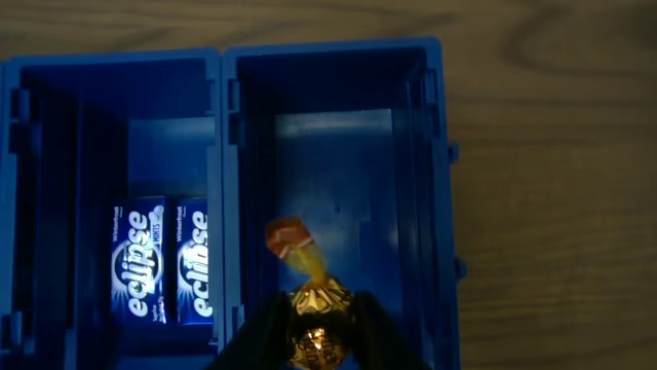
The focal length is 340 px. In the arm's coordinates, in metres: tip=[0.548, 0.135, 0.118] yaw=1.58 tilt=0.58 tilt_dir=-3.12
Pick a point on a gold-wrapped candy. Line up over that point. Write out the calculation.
Gold-wrapped candy: at (318, 307)
Spot straight below the gripper: (327, 291)
Offset right in the picture: about -0.002 m
Offset up in the picture: about 0.000 m
Picture right, in the arm's axes = (cos(yaw), sin(yaw)) = (cos(1.58), sin(1.58)) = (-0.009, 1.000)
Picture up, in the arm's axes = (-sin(yaw), cos(yaw)) = (-1.000, -0.009)
Move = offset right * picture right + offset up * picture up = -0.002 * (-0.009, 1.000) + 0.000 * (-1.000, -0.009) = (0.000, -0.002) m
New position = tip + move = (0.548, 0.135) + (0.000, -0.002) = (0.548, 0.133) m
Distance to move = sqrt(0.000^2 + (-0.002)^2) = 0.002 m
Already lined up (within 0.02 m)? 0.002 < 0.02, so yes
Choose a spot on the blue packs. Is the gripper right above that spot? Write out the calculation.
Blue packs: at (163, 261)
Spot straight below the gripper: (327, 291)
Offset right in the picture: about -0.097 m
Offset up in the picture: about -0.006 m, ignoring height (the point only appears above the landing spot because of the viewpoint)
Picture right, in the arm's axes = (cos(yaw), sin(yaw)) = (cos(1.58), sin(1.58)) = (-0.009, 1.000)
Picture up, in the arm's axes = (-sin(yaw), cos(yaw)) = (-1.000, -0.009)
Move = offset right * picture right + offset up * picture up = -0.097 * (-0.009, 1.000) + (-0.006) * (-1.000, -0.009) = (0.007, -0.097) m
New position = tip + move = (0.548, 0.135) + (0.007, -0.097) = (0.555, 0.038) m
Distance to move = sqrt(0.007^2 + (-0.097)^2) = 0.097 m
Lined up (within 0.02 m)? 0.097 >= 0.02, so no
